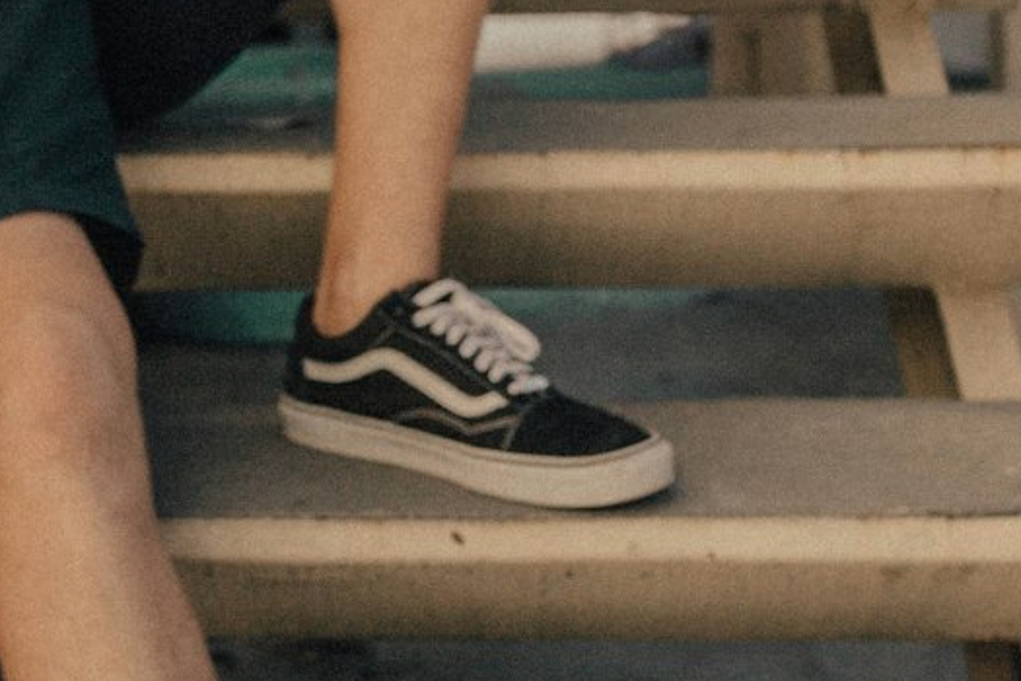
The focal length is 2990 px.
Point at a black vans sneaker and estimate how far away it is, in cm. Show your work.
Pixel: (461, 403)
Endpoints: (290, 345), (671, 477)
Apparent size = √((671 − 290)² + (477 − 345)²) = 403 px
Actual size ≈ 26.3 cm
Distance = focal length × actual size ÷ apparent size = 2990 × 26.3 ÷ 403 = 195.1 cm
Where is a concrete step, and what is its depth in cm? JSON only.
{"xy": [524, 199], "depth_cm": 219.4}
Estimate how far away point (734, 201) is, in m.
2.204
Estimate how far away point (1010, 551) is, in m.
1.906
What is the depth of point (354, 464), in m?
2.009
